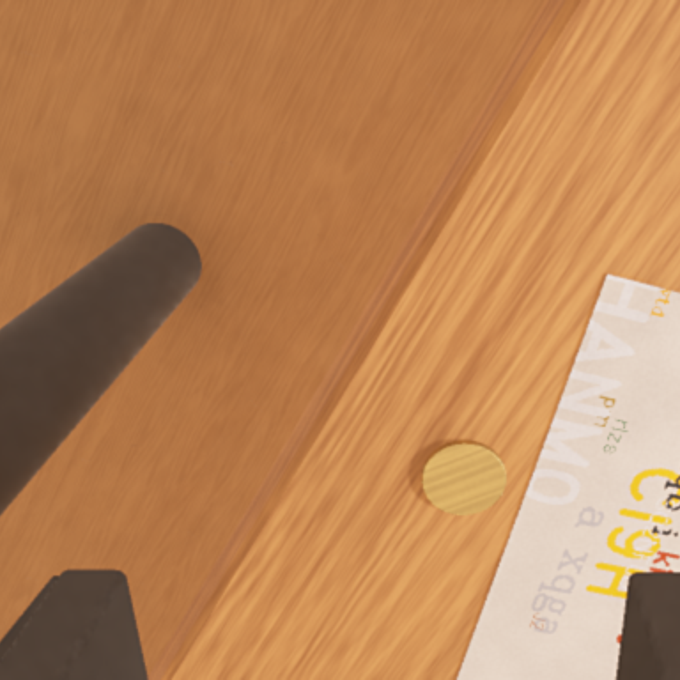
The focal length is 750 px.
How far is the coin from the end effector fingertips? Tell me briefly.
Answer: The separation between the fingertips and the coin measures 2.1in.
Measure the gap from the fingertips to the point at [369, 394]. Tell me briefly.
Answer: The Euclidean distance from the gripper fingertips to the point at [369, 394] is 2.1in.
